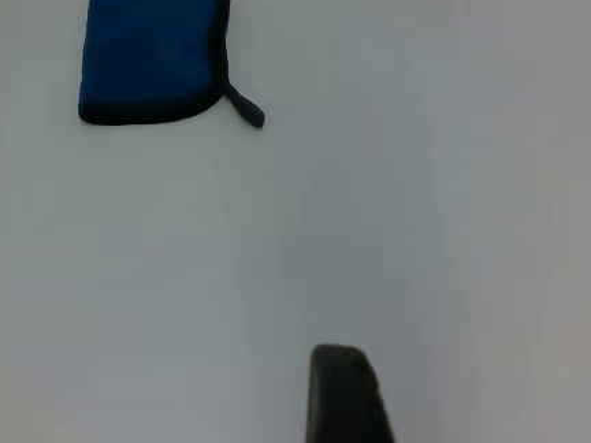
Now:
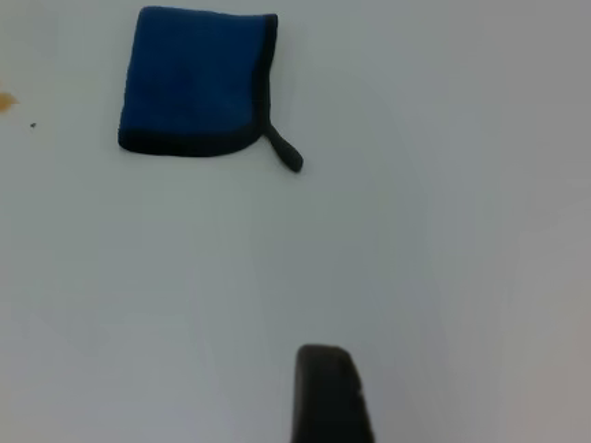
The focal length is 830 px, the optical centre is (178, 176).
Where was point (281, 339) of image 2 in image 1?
[257, 291]
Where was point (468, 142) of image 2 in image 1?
[427, 84]
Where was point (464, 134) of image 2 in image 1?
[422, 77]
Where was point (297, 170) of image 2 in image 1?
[260, 125]
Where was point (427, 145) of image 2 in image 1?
[387, 91]
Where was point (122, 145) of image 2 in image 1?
[83, 119]
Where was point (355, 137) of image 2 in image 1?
[315, 90]
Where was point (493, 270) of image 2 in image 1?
[462, 204]
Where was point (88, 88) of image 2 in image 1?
[45, 67]
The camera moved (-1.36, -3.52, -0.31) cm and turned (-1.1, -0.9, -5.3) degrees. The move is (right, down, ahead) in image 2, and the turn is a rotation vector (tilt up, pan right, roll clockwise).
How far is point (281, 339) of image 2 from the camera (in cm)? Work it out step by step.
In image 1: (257, 291)
Lens distortion: small
Without the rotation = (257, 291) rotated by (1.1, 0.9, 5.3) degrees = (260, 282)
Disparity in y = 282 - 339 = -57 px
Pixels from centre = 282 - 176 = 106 px
Depth = (focal length * move down - pixels from centre * move ahead) / disparity = (830 * (-3.52) - 106 * (-0.31)) / (-57) = (-2921.6 - (-32.86)) / (-57) = -2888.74 / (-57) = 50.7 cm
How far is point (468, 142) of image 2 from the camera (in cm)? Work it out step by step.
In image 1: (427, 84)
Lens distortion: small
Without the rotation = (427, 84) rotated by (1.1, 0.9, 5.3) degrees = (450, 92)
Disparity in y = 92 - 142 = -50 px
Pixels from centre = 92 - 176 = -84 px
Depth = (focal length * move down - pixels from centre * move ahead) / disparity = (830 * (-3.52) - (-84) * (-0.31)) / (-50) = (-2921.6 - 26.04) / (-50) = -2947.64 / (-50) = 59.0 cm
